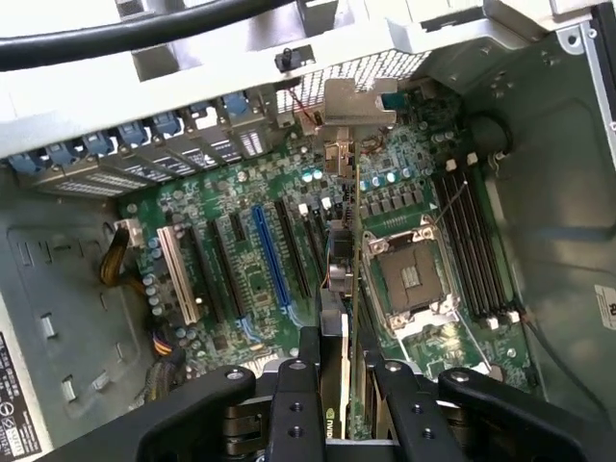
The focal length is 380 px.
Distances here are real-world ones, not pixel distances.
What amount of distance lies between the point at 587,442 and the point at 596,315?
234 millimetres

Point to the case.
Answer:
(192, 67)

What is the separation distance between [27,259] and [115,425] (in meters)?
0.180

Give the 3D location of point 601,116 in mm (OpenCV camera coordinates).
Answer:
(156, -63, 199)

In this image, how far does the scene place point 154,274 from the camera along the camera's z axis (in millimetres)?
335

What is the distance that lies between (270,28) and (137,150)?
7.81 inches

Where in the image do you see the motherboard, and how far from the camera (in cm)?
(192, 207), 33.6 cm

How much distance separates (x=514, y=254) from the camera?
33.6 centimetres

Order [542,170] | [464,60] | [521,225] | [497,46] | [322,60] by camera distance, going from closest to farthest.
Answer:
1. [322,60]
2. [497,46]
3. [464,60]
4. [542,170]
5. [521,225]

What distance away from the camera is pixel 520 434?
0.282ft

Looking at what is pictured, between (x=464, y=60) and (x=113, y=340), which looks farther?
(x=113, y=340)

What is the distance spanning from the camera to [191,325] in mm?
336

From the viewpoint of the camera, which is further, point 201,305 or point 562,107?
point 201,305

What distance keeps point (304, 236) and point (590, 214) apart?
210 millimetres

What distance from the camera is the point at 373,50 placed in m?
0.189

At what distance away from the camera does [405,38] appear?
20.1 centimetres

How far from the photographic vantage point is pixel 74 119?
0.180 metres

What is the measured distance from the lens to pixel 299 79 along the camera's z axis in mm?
201

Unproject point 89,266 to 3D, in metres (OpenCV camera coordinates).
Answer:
(-0.159, 0.022, 0.274)

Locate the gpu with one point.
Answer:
(339,269)
